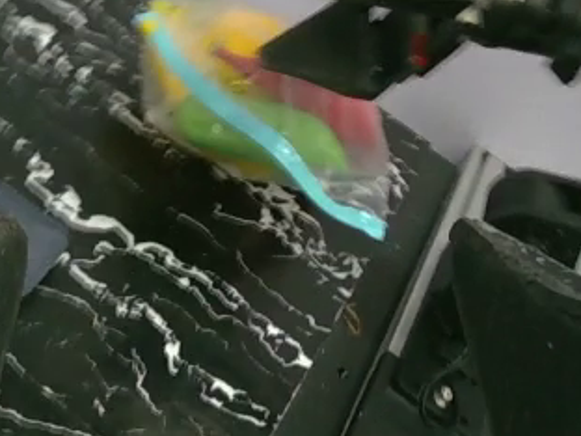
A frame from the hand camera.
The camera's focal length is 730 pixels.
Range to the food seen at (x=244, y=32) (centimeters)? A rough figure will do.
55 cm

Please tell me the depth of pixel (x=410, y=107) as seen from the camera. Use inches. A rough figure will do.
34 in

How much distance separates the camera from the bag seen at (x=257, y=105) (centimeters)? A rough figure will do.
49 cm

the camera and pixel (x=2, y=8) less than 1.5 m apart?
yes

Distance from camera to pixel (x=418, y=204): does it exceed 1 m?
no

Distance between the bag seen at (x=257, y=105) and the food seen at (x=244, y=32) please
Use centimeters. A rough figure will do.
9 cm

